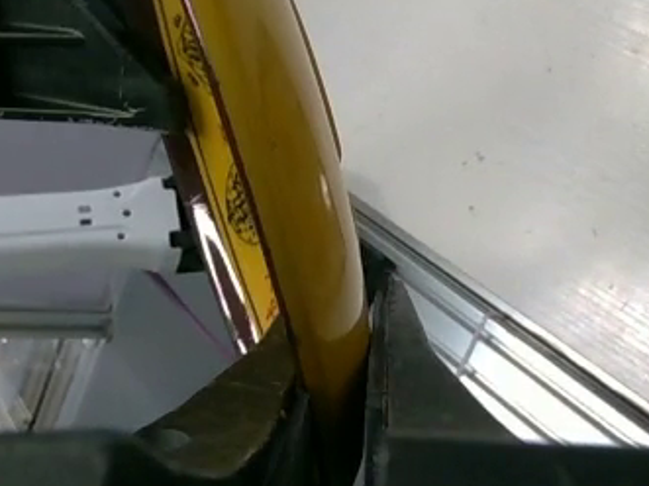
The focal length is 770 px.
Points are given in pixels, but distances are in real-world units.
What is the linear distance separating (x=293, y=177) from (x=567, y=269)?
0.468 meters

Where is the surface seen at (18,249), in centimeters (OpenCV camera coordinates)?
(-21.3, 0.4, 55.5)

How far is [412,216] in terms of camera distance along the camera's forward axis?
24.84 inches

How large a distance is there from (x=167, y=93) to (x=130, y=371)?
74.8 cm

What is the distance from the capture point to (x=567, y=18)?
0.541 m

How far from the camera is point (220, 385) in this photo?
92mm

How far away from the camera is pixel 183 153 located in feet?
0.745

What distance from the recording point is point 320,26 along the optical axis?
0.737m

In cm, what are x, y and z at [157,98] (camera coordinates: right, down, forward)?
(-4.5, -3.9, 21.0)

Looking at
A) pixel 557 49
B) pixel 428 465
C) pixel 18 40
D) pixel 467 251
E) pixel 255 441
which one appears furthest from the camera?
pixel 467 251

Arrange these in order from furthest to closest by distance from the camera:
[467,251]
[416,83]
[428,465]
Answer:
[416,83]
[467,251]
[428,465]

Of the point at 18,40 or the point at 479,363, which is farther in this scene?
the point at 479,363

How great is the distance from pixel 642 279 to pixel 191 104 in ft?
1.208

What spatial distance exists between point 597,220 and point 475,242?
10.1 centimetres

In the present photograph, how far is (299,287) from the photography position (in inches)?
3.62

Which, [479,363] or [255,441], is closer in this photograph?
[255,441]

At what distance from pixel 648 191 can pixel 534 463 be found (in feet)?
1.632

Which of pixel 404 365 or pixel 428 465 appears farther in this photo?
pixel 404 365

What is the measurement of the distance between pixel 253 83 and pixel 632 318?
1.501 ft

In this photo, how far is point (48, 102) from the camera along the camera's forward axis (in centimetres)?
23.3

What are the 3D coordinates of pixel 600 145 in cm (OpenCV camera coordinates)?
(18.9, -6.6, 51.2)

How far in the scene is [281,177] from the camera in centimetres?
8.7

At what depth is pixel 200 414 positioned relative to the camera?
83 mm
